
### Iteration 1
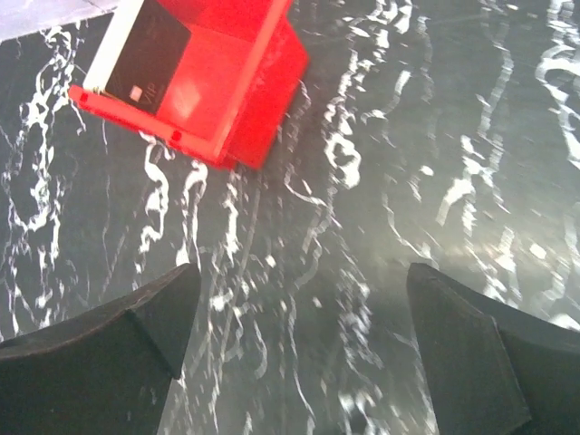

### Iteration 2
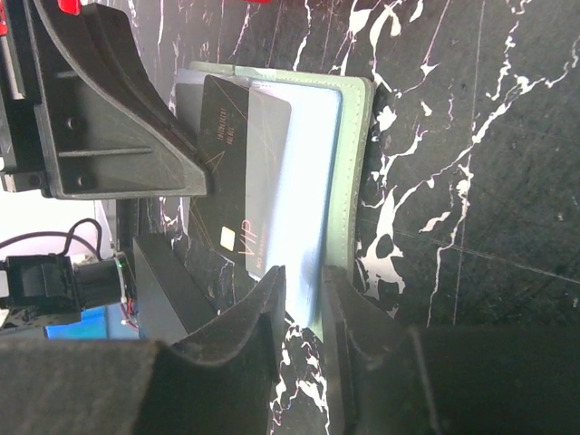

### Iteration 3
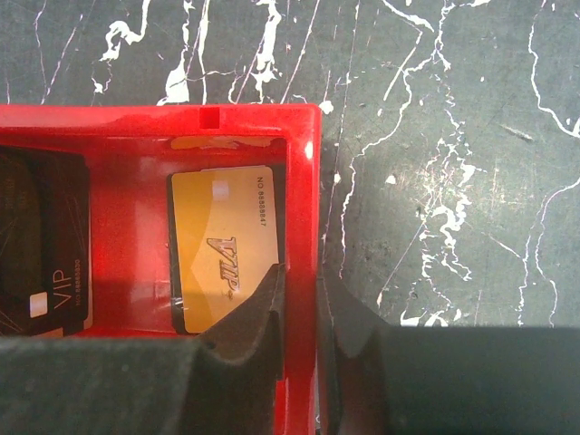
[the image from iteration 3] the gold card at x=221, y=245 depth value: 8.0 inches
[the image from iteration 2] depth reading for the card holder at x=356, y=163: 5.1 inches
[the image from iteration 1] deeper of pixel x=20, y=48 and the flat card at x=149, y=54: pixel x=20, y=48
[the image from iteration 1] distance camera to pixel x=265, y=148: 12.6 inches
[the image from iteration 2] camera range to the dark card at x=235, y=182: 7.5 inches
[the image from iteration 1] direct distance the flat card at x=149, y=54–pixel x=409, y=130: 8.8 inches
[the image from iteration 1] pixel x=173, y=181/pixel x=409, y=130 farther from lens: pixel x=173, y=181
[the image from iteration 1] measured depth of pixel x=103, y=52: 12.6 inches
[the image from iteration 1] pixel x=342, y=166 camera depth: 11.9 inches
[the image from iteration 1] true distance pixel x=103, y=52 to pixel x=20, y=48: 7.7 inches
